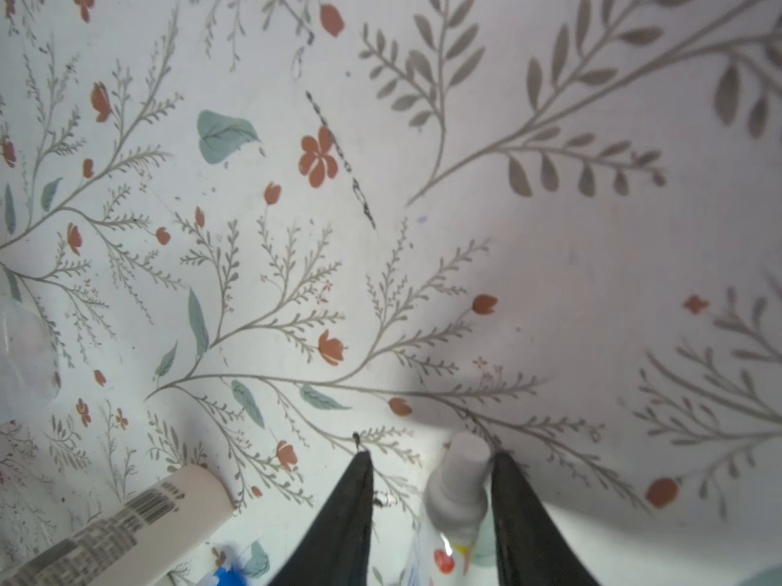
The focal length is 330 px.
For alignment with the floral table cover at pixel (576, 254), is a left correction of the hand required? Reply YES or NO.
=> NO
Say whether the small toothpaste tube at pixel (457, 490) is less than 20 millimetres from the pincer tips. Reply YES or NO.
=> YES
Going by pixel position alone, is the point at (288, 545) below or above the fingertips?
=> below
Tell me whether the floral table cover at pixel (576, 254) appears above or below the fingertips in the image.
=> above
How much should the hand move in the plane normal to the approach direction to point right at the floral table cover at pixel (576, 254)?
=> right: 1.4 inches and up: 2.3 inches
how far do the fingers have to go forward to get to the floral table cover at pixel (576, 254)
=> 0.5 inches
